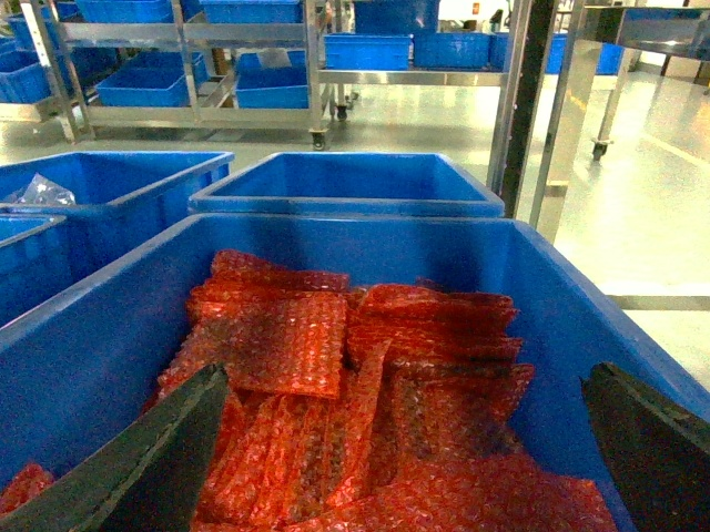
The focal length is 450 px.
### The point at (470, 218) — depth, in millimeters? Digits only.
470

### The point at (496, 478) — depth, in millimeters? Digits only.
230

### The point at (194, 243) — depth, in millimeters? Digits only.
443

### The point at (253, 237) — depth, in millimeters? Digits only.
474

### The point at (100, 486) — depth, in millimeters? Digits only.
64

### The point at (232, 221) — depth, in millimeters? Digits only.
469

